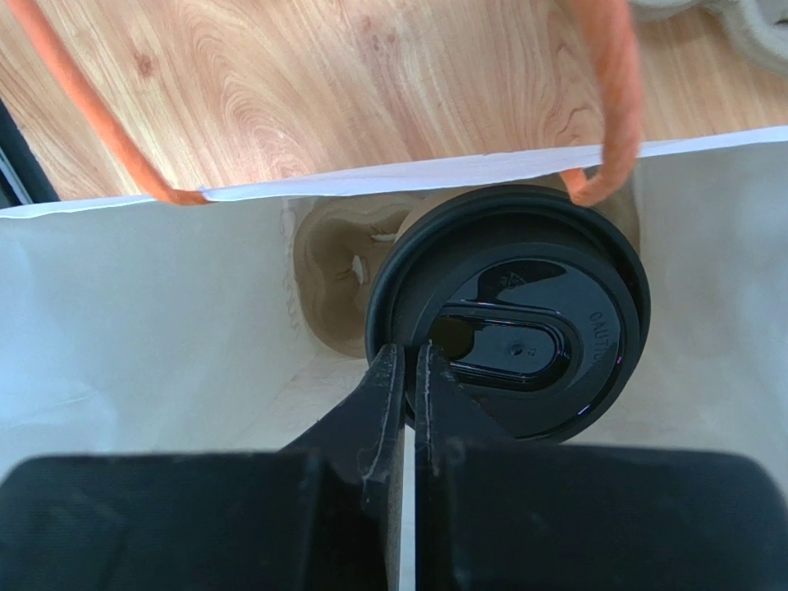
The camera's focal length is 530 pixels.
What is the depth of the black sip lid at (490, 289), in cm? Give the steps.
True size ≈ 7.8 cm
Opposite edges: (398, 240), (634, 365)
Apparent size = √((634 - 398)² + (365 - 240)²) = 267 px
Distance = focal length · true size / apparent size = 530 · 7.8 / 267 = 15.5 cm
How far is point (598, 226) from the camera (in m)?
0.15
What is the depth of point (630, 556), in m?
0.03
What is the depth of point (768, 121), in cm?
33.0
